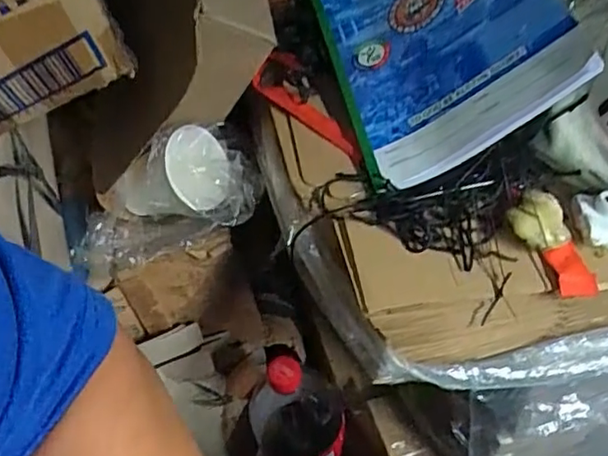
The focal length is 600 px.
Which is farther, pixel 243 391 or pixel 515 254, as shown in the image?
pixel 243 391

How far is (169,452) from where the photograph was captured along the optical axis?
248mm

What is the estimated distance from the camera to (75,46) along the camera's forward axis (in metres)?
0.411

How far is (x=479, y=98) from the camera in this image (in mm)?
429

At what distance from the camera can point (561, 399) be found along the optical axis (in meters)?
0.415

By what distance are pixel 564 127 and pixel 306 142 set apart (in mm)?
193

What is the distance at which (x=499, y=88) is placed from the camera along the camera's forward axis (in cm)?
42.3

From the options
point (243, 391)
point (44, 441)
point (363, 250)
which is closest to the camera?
point (44, 441)

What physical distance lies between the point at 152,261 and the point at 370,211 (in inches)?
8.27

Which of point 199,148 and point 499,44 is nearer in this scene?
point 499,44

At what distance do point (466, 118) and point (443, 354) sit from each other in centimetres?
16.4

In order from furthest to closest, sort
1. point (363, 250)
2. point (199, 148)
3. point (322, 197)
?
point (363, 250)
point (199, 148)
point (322, 197)

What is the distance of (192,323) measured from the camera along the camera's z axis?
591 millimetres

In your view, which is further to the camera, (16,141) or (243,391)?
(243,391)

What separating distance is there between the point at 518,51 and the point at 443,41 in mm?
63

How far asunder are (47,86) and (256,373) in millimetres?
364

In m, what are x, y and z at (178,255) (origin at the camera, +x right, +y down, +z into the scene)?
(-0.111, 0.024, 0.529)

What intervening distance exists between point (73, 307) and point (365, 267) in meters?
0.390

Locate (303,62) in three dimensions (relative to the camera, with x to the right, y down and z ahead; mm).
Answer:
(-1, -144, 525)

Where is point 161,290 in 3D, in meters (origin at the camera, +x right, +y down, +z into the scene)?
(-0.133, 0.059, 0.558)

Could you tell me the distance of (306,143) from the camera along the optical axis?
19.86 inches

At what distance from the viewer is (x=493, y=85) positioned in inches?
16.77

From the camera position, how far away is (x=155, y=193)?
1.651 feet
